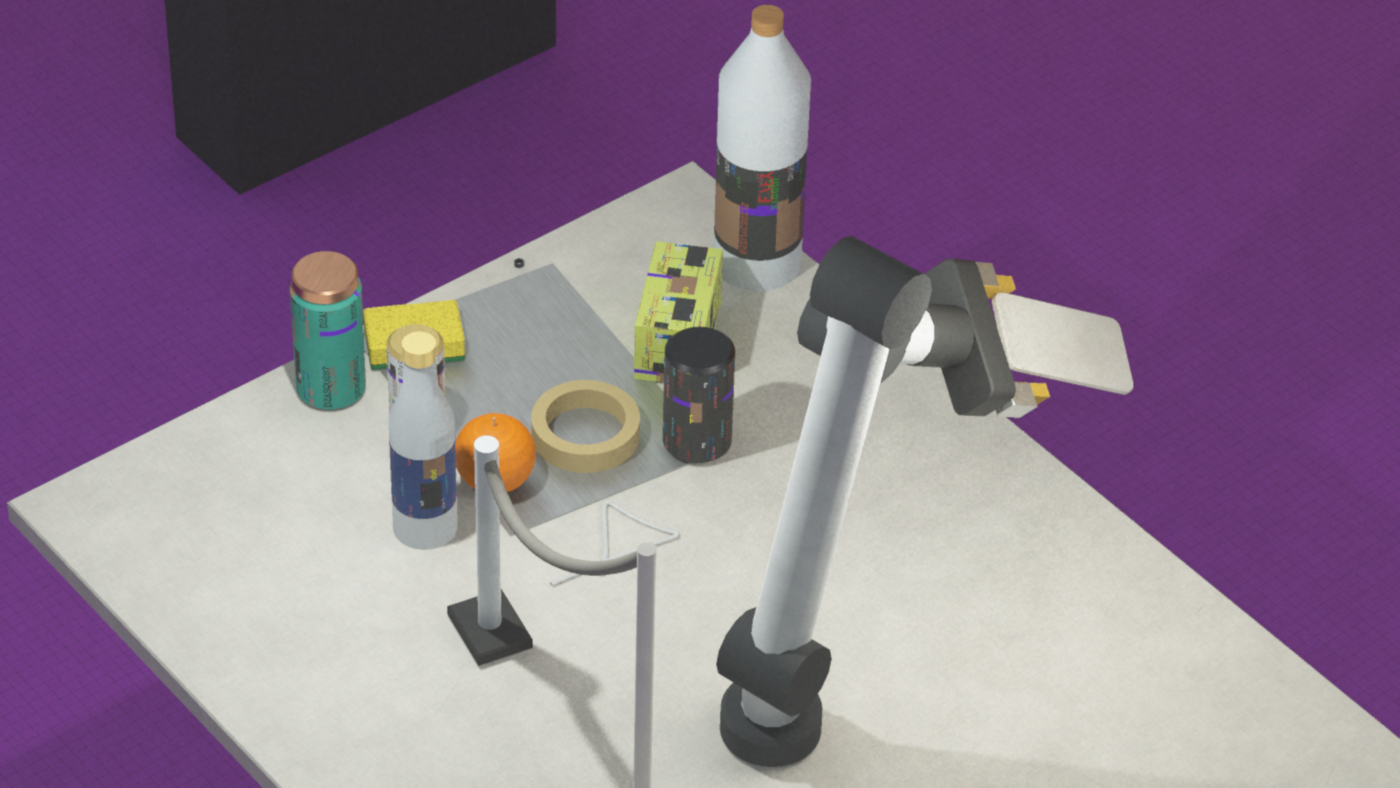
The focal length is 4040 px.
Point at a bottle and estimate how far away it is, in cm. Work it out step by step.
Position in the image: (422, 451)
Endpoints: (389, 442), (454, 439)
Apparent size = √((454 - 389)² + (442 - 439)²) = 65 px
Actual size ≈ 5.9 cm
Distance = focal length × actual size / apparent size = 4040 × 5.9 / 65 = 366.7 cm
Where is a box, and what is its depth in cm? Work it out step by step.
Position in the image: (675, 301)
Endpoints: (639, 309), (717, 318)
Apparent size = √((717 - 639)² + (318 - 309)²) = 79 px
Actual size ≈ 7.6 cm
Distance = focal length × actual size / apparent size = 4040 × 7.6 / 79 = 388.7 cm
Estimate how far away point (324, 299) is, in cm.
376.3
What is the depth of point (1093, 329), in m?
3.70
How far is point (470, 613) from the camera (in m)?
3.65
